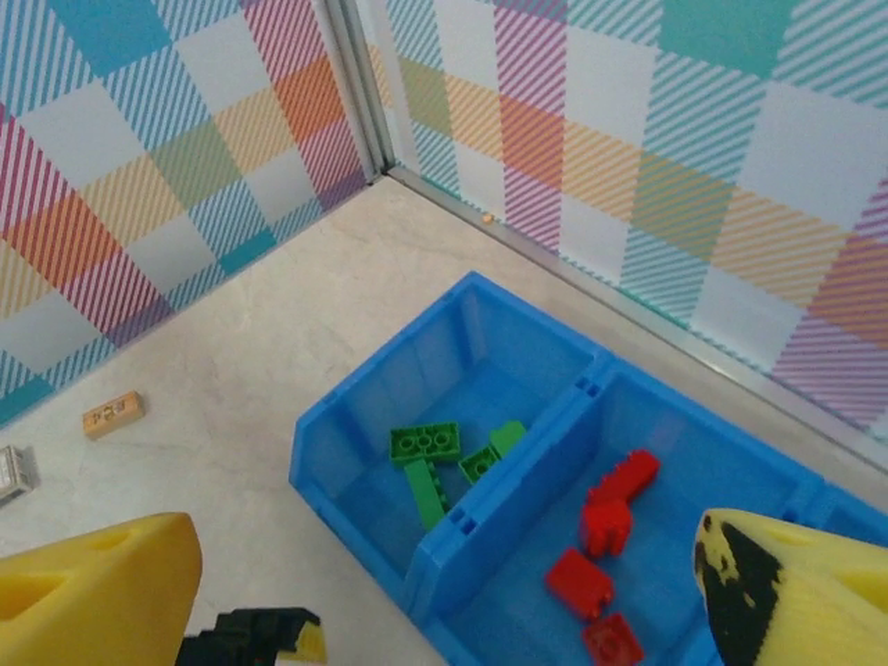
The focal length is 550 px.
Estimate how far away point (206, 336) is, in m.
0.657
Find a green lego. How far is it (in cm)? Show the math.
Position in the image: (436, 440)
Opposite edges: (391, 446), (458, 440)
Span in the image = √((458 − 391)² + (446 − 440)²) = 67 px
Actual span ≈ 6.4 cm
Depth = focal length × actual span / span in the image = 550 × 6.4 / 67 = 52.5 cm
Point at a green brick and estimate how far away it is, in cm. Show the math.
Position in the image: (509, 430)
Opposite edges: (494, 448), (519, 423)
Span in the image = √((519 − 494)² + (448 − 423)²) = 35 px
Actual span ≈ 3.2 cm
Depth = focal length × actual span / span in the image = 550 × 3.2 / 35 = 50.3 cm
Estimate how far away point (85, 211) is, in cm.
61.5
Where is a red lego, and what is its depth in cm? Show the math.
Position in the image: (575, 579)
Opposite edges: (566, 602), (597, 566)
Span in the image = √((597 − 566)² + (602 − 566)²) = 48 px
Actual span ≈ 3.4 cm
Depth = focal length × actual span / span in the image = 550 × 3.4 / 48 = 39.0 cm
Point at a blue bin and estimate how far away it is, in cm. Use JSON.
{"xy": [482, 361], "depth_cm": 56.4}
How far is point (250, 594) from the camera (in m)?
0.461
